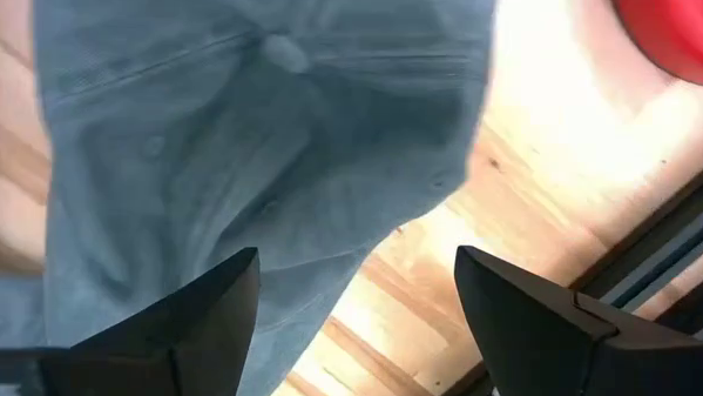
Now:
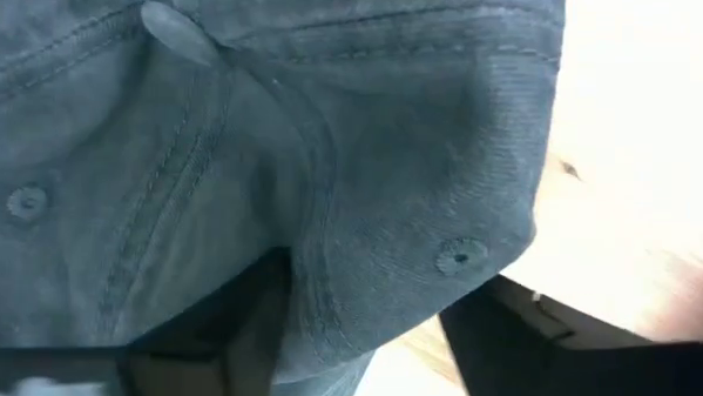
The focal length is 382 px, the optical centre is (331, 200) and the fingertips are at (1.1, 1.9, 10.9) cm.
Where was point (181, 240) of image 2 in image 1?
[241, 182]
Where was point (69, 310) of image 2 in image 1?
[168, 219]
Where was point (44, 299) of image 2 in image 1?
[157, 209]
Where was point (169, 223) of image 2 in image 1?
[235, 170]
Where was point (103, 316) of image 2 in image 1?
[188, 225]
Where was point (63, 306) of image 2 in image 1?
[165, 216]
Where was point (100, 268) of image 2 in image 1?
[188, 196]
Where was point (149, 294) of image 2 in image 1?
[215, 215]
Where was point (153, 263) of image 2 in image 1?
[222, 195]
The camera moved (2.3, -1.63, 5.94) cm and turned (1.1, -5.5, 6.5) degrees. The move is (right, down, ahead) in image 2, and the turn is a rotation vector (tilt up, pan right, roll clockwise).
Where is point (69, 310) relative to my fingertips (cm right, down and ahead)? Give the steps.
Same point in image 1: (168, 219)
Lens distortion: small
Corrected for the turn = (168, 219) rotated by (-1.1, 5.5, -6.5) degrees = (213, 241)
Disparity in x = 213 - 69 = 144 px
Pixels from centre = 213 - 331 = -118 px
Depth = (focal length * move right - pixels from centre * move ahead) / disparity = (382 * 2.3 - (-118) * 5.94) / 144 = (878.6 - (-700.92)) / 144 = 1579.52 / 144 = 11.0 cm
Right of the camera = (x - centre x) * depth / focal length = (69 - 331) * 11.0 / 382 = -7.5 cm
Down from the camera = (y - centre y) * depth / focal length = (310 - 200) * 11.0 / 382 = 3.2 cm
From the fingertips = (right, down, depth) - fingertips = (-7.5, 3.2, 11.0) - (1.1, 1.9, 10.9) = (-8.6, 1.3, 0.1) cm
Would the fingertips close on that exact spot? no
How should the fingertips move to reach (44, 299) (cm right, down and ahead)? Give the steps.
Same point in image 1: (157, 209)
Lens distortion: small
Corrected for the turn = (157, 209) rotated by (-1.1, 5.5, -6.5) degrees = (202, 233)
Disparity in x = 202 - 44 = 158 px
Pixels from centre = 202 - 331 = -129 px
Depth = (focal length * move right - pixels from centre * move ahead) / disparity = (382 * 2.3 - (-129) * 5.94) / 158 = (878.6 - (-766.26)) / 158 = 1644.86 / 158 = 10.4 cm
Right of the camera = (x - centre x) * depth / focal length = (44 - 331) * 10.4 / 382 = -7.8 cm
Down from the camera = (y - centre y) * depth / focal length = (299 - 200) * 10.4 / 382 = 2.7 cm
From the fingertips = (right, down, depth) - fingertips = (-7.8, 2.7, 10.4) - (1.1, 1.9, 10.9) = (-8.9, 0.8, -0.5) cm
Would the fingertips close on that exact spot? no
